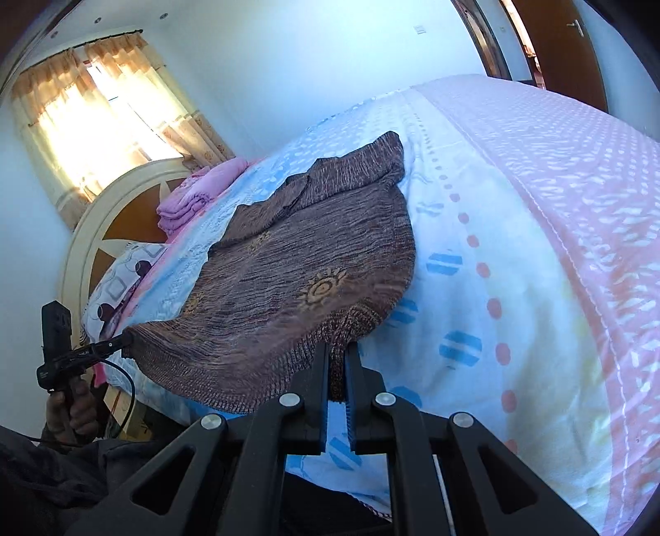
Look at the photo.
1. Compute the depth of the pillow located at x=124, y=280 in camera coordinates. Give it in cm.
78.8
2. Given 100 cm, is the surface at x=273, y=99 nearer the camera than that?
no
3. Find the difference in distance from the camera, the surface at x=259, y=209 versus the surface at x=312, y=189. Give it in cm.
9.8
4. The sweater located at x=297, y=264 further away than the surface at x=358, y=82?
no
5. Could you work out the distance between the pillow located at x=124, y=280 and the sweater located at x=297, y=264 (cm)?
96.5
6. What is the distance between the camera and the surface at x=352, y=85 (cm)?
177.3
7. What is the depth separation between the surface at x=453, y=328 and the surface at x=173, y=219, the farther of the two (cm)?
109.9
